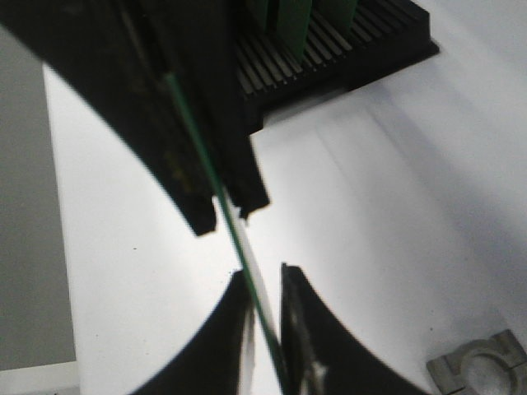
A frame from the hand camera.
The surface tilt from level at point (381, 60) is 77°.
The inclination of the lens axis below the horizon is 58°.
